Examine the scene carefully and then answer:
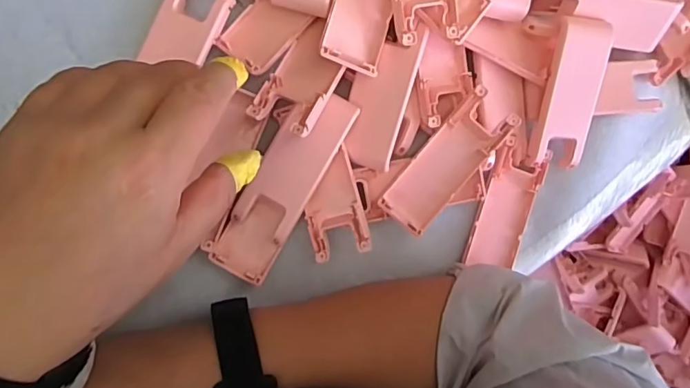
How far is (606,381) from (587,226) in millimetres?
167

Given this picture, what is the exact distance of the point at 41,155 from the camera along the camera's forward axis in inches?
7.18

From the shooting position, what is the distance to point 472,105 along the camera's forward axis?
351mm

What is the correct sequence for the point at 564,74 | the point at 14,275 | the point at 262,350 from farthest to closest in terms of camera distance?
the point at 564,74 > the point at 262,350 > the point at 14,275

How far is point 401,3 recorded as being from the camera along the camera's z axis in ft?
1.033

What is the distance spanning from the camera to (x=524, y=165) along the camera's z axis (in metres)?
0.383

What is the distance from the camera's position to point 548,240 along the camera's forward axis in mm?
395

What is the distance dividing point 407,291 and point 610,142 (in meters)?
0.193

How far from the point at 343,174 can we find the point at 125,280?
7.04 inches

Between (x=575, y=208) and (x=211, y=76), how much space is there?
0.963ft

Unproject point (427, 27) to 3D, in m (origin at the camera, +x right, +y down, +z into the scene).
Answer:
(0.052, -0.105, 0.334)

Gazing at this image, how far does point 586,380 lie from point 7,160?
27.2 centimetres

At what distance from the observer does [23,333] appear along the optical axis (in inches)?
6.91

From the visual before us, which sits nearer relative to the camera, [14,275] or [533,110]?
[14,275]

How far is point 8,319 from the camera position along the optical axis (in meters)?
0.174

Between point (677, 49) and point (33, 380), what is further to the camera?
point (677, 49)

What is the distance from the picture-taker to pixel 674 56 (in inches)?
15.84

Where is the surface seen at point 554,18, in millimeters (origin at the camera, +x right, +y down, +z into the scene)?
(141, -118, 357)

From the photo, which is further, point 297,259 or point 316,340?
point 297,259

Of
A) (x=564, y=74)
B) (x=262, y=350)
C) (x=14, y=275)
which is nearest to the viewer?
(x=14, y=275)

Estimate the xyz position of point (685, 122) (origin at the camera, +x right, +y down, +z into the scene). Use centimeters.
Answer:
(26.9, -5.6, 41.9)

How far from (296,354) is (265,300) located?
0.206ft

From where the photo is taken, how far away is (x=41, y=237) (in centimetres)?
17.7
